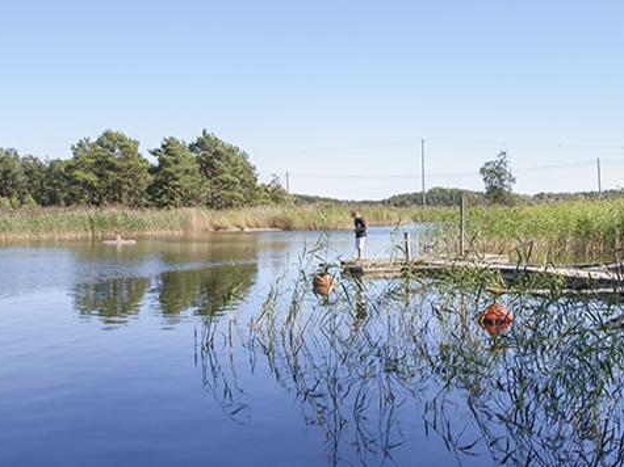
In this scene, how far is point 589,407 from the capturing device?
610cm

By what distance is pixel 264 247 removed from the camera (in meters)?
33.8

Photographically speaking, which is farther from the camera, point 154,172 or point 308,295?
point 154,172

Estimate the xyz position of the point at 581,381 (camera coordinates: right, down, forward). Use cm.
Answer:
(218, 120, 601)

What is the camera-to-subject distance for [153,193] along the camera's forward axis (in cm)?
5973

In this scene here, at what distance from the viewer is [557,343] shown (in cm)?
651

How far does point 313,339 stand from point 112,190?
52020 mm

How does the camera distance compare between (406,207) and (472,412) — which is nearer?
(472,412)

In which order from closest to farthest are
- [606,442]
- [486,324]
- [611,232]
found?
[606,442] → [486,324] → [611,232]

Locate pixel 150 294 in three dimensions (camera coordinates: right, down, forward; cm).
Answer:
(-358, 136, 1716)

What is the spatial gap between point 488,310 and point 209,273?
12.5 meters

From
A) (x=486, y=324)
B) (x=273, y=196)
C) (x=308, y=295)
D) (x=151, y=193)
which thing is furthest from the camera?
(x=273, y=196)

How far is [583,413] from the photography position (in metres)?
6.10

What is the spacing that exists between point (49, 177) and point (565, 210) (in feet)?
203

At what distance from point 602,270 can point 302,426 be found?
328 inches

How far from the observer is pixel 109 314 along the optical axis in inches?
565

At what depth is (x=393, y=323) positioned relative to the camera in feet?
36.7

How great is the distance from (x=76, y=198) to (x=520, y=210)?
45.2 metres

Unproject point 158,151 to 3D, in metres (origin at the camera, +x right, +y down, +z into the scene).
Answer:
(-12.04, -6.45, 60.62)

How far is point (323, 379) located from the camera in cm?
855

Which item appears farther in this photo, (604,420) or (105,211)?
(105,211)

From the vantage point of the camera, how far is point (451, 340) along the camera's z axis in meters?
8.83

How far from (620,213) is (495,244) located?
384cm
